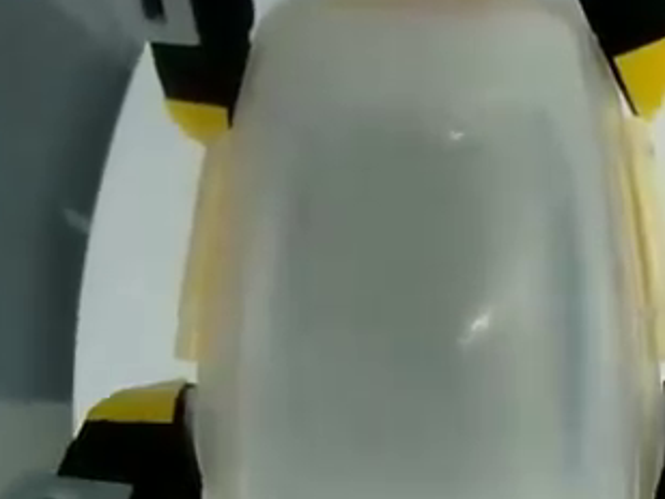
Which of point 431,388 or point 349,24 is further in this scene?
point 349,24

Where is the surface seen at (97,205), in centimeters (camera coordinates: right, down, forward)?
(-12.7, -1.8, 22.2)

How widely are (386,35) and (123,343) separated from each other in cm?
18.1

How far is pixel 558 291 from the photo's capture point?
5.39 inches

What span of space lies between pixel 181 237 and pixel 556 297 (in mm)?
158

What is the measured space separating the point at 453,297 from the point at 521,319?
2.4 centimetres

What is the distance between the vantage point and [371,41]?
17.3cm

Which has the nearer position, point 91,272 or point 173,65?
point 173,65

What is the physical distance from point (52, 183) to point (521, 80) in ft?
0.836

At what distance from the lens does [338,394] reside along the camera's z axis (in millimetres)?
147

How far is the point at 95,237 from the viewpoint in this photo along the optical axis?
217mm

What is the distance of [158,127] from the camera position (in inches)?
8.84

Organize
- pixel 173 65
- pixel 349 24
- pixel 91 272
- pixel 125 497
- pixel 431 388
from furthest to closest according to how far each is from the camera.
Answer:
pixel 91 272
pixel 349 24
pixel 431 388
pixel 173 65
pixel 125 497

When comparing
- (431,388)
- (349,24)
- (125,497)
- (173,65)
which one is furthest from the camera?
(349,24)

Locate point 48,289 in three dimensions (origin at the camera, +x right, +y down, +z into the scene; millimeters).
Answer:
(-167, 30, 229)

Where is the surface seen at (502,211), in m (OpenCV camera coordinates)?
(0.059, -0.012, 0.150)

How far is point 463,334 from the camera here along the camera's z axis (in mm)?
143

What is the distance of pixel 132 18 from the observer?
0.099 meters

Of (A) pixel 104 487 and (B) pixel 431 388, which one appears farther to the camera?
(B) pixel 431 388

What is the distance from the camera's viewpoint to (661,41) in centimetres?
8.1

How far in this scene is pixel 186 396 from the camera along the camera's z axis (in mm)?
107

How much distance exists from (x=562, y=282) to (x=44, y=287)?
0.260m
